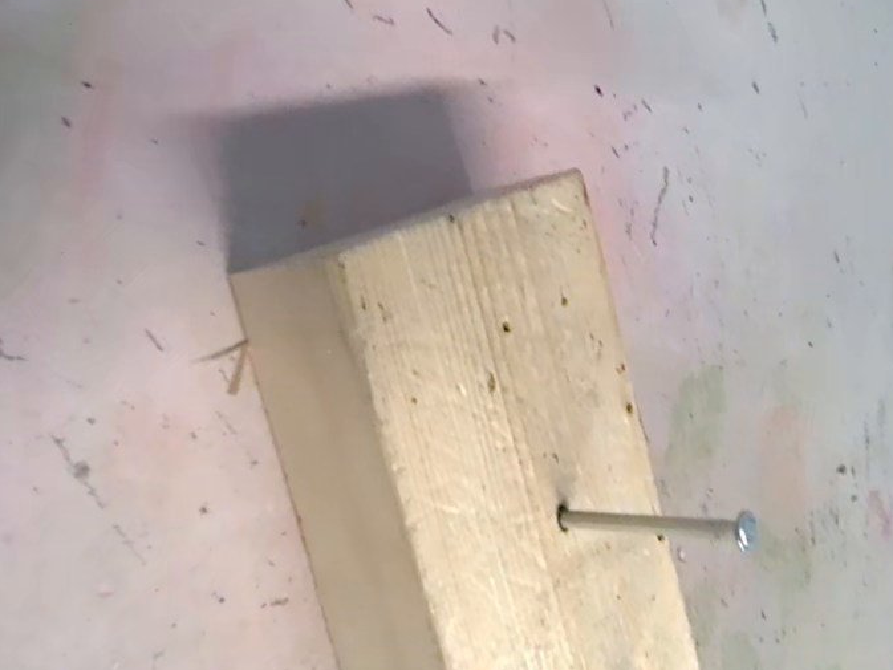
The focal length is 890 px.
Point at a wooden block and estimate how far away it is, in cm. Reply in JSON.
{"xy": [447, 392], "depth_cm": 18.7}
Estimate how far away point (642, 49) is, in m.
0.32
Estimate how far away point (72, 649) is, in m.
0.16
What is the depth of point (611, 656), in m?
0.21
